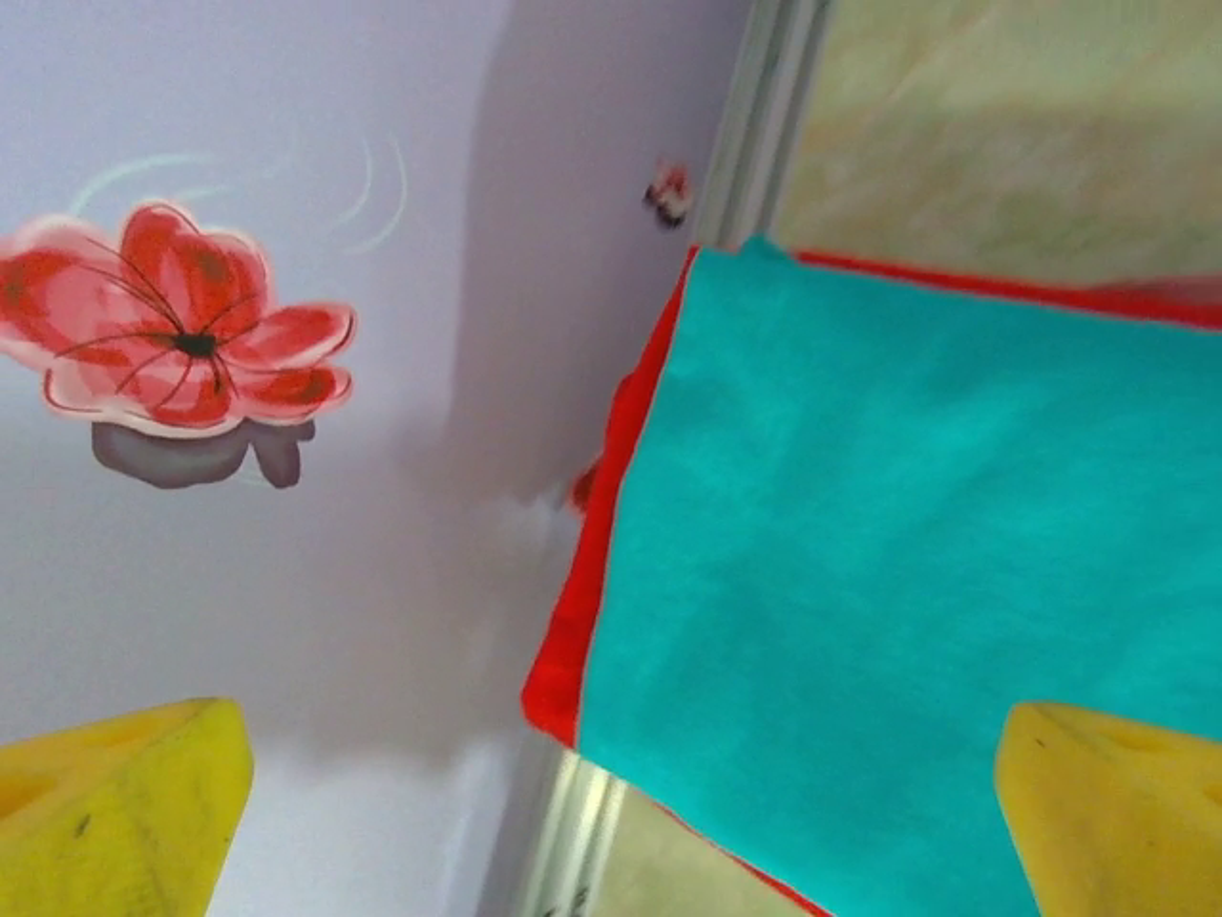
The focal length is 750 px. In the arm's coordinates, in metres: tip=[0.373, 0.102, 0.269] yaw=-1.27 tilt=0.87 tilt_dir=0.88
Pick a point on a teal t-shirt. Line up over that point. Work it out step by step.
Teal t-shirt: at (898, 574)
Spot straight below the gripper: (888, 643)
Offset right in the image ≈ 0.004 m
Offset up in the image ≈ 0.019 m
Image right, in the arm's axes = (cos(yaw), sin(yaw)) = (cos(-1.27), sin(-1.27)) = (0.296, -0.955)
Image up, in the arm's axes = (-sin(yaw), cos(yaw)) = (0.955, 0.296)
Move = offset right · image right + offset up · image up = 0.004 · (0.296, -0.955) + 0.019 · (0.955, 0.296) = (0.019, 0.002) m
Target = tip + move = (0.373, 0.102) + (0.019, 0.002) = (0.392, 0.104) m
Distance to move = √(0.019² + 0.002²) = 0.019 m
Lined up to begin with (within 0.02 m)? 0.019 < 0.02, so yes
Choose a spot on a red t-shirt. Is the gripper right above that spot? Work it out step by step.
Red t-shirt: at (569, 633)
Spot straight below the gripper: (888, 643)
Offset right in the image ≈ -0.114 m
Offset up in the image ≈ -0.001 m
Image right, in the arm's axes = (cos(yaw), sin(yaw)) = (cos(-1.27), sin(-1.27)) = (0.296, -0.955)
Image up, in the arm's axes = (-sin(yaw), cos(yaw)) = (0.955, 0.296)
Move = offset right · image right + offset up · image up = -0.114 · (0.296, -0.955) + (-0.001) · (0.955, 0.296) = (-0.035, 0.109) m
Target = tip + move = (0.373, 0.102) + (-0.035, 0.109) = (0.338, 0.211) m
Distance to move = √((-0.035)² + 0.109²) = 0.114 m
Lined up (within 0.02 m)? 0.114 ≥ 0.02, so no
